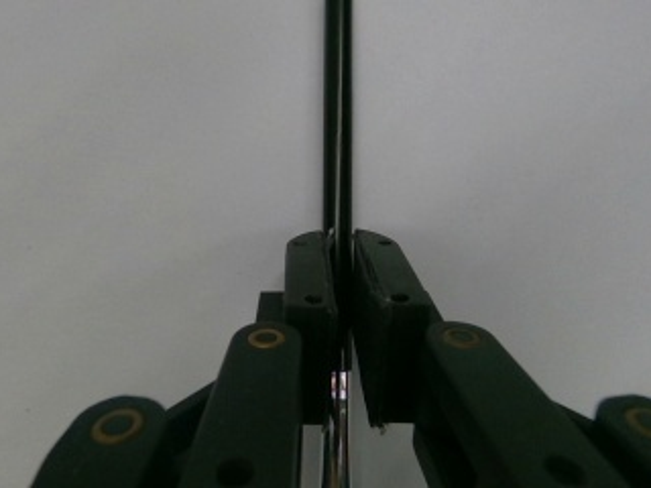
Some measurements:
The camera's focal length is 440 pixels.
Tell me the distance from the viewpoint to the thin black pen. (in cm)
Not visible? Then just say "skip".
About 11.4 centimeters
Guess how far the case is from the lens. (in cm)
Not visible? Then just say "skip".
skip
